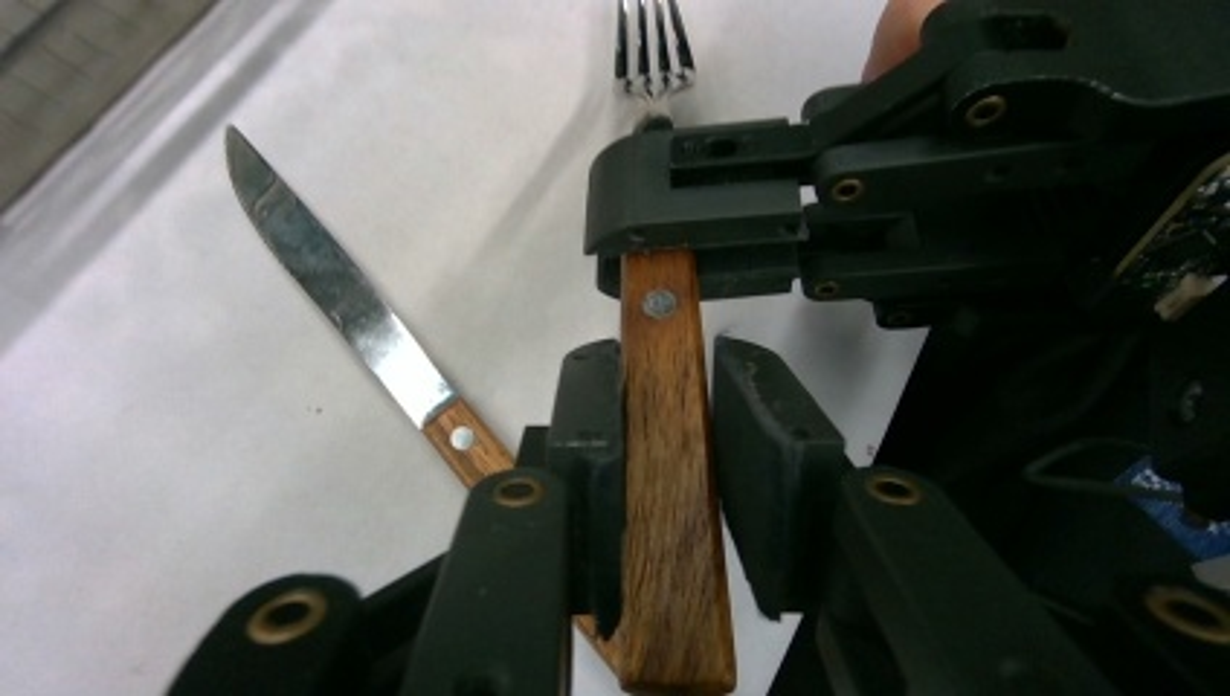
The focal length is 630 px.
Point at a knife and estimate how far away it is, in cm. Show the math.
Position in the image: (349, 317)
Endpoints: (335, 325), (375, 292)
Apparent size = sqrt((375 - 335)**2 + (325 - 292)**2) = 52 px
True size ~ 1.4 cm
Depth = focal length * true size / apparent size = 630 * 1.4 / 52 = 17.0 cm
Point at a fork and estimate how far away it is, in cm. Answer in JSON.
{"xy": [668, 479], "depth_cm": 8.4}
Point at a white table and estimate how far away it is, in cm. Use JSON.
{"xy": [175, 479], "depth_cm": 15.7}
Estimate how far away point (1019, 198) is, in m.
0.109
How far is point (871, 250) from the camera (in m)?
0.116
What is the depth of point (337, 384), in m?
0.169
